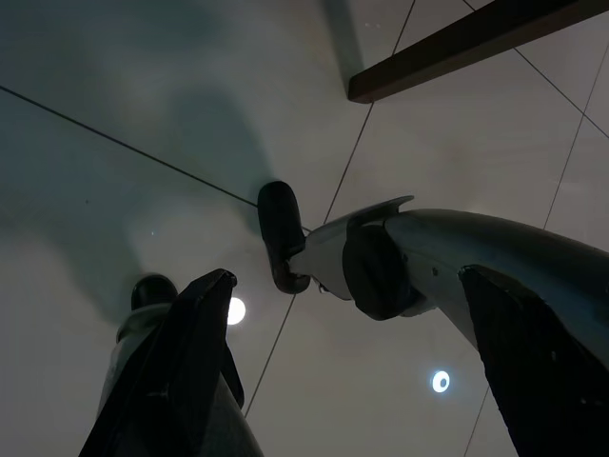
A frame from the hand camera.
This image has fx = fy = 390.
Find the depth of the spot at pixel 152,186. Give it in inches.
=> 22.7in.
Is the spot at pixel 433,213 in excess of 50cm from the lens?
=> Nope.
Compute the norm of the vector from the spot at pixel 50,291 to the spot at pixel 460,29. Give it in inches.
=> 24.5in.
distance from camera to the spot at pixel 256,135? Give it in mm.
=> 634mm.
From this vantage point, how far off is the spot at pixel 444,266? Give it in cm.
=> 23.5cm.
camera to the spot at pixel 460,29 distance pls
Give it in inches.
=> 17.7in.
